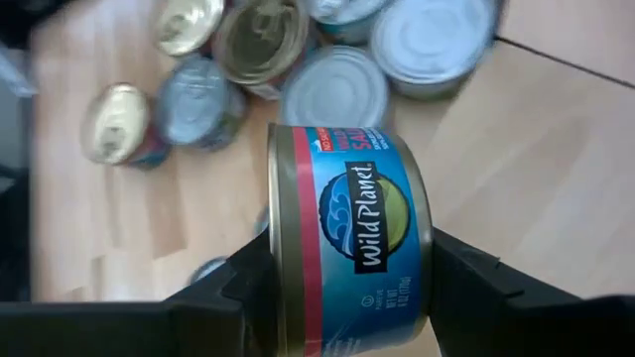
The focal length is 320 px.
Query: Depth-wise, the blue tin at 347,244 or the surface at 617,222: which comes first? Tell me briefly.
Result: I'd say the blue tin at 347,244.
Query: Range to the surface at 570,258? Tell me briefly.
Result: 16.3 cm from the camera.
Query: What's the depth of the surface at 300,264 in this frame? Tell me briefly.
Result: It's roughly 8.0 cm from the lens.
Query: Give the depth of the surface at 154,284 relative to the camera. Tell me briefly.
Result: Approximately 31.7 cm.
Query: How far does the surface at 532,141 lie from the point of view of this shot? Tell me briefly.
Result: I'd estimate 18.0 cm.
